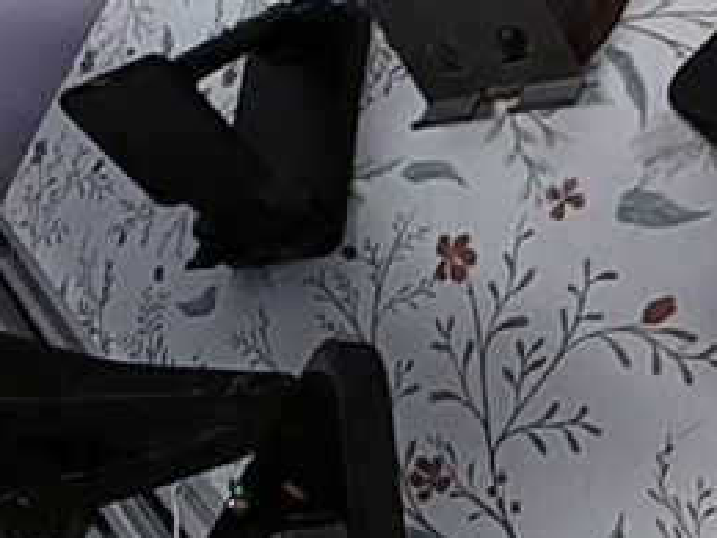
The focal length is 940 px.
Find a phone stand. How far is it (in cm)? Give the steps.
Pixel: (260, 180)
Edge pixels: (207, 42), (287, 257)
Size in pixels = √((287 − 207)² + (257 − 42)²) = 229 px
Real size ≈ 9.3 cm
Depth = focal length × real size / size in pixels = 940 × 9.3 / 229 = 38.2 cm
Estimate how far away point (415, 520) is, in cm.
31.0
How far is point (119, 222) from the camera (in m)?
0.469
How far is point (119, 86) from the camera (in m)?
0.317
